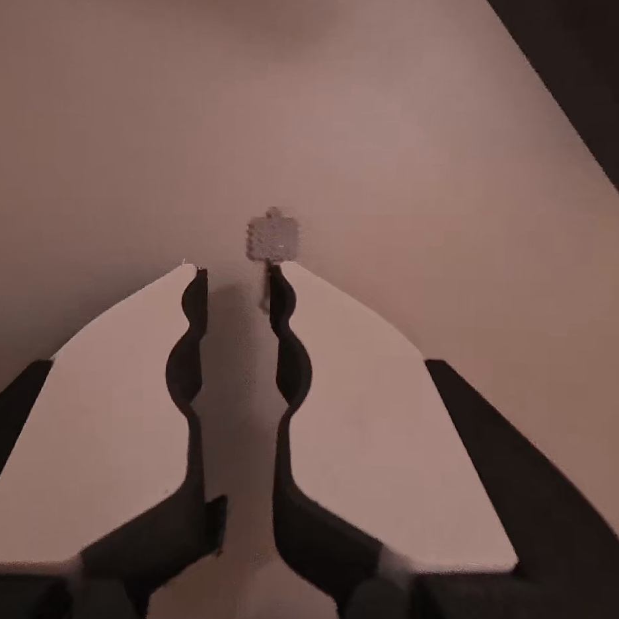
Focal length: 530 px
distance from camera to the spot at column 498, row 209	18.5 cm
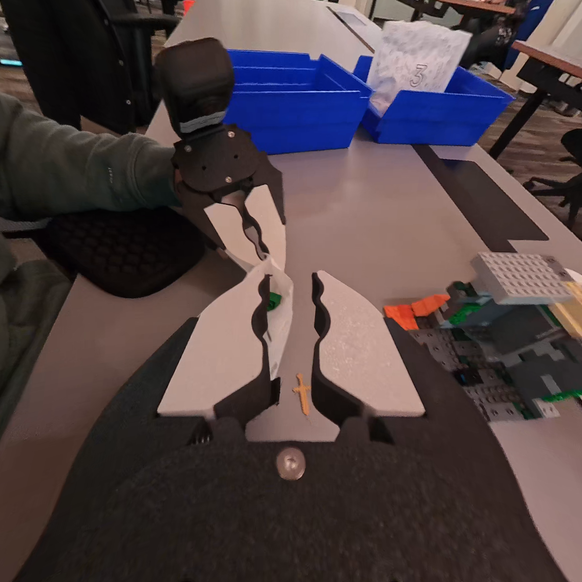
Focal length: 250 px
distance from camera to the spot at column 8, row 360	19.5 cm
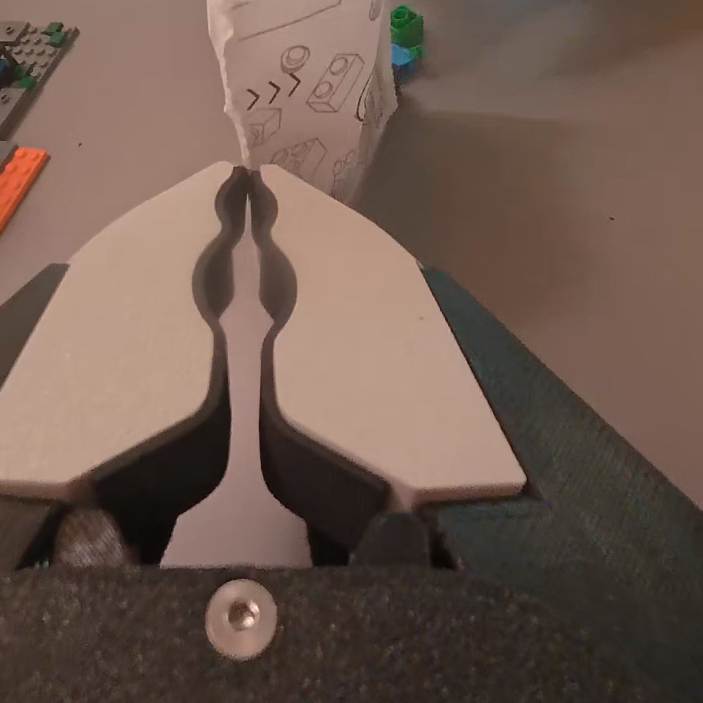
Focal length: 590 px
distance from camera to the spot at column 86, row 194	22.2 cm
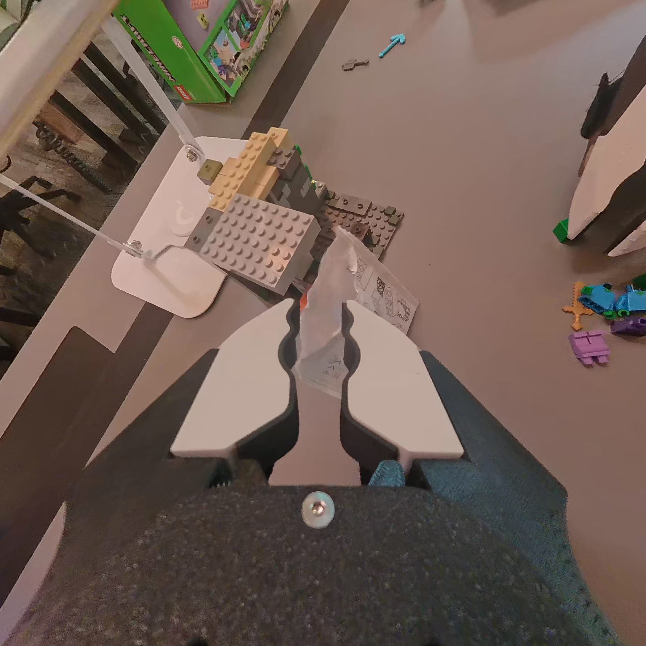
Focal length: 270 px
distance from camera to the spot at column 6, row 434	31.7 cm
